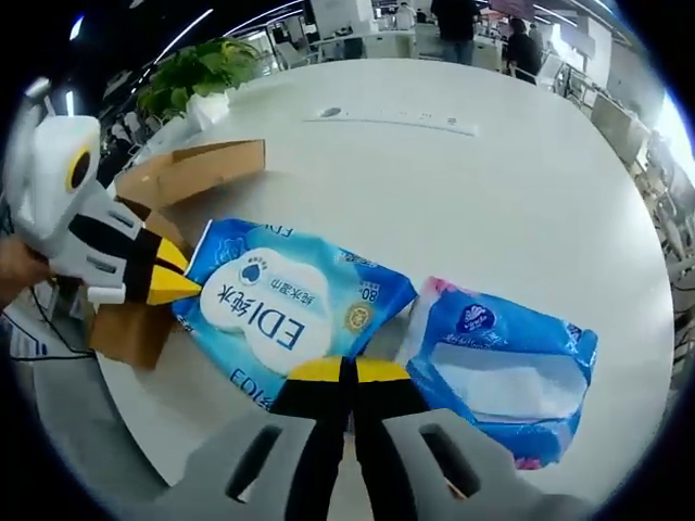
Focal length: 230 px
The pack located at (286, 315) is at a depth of 13.7 cm.
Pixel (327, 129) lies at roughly 32.1 cm from the camera.
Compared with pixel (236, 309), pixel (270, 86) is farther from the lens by 48.6 cm.
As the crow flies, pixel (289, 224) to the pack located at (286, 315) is 11.2 cm.
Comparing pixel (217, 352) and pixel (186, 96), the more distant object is pixel (186, 96).
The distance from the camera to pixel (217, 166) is 19.8 cm.
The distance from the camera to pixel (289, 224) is 22.3 cm.
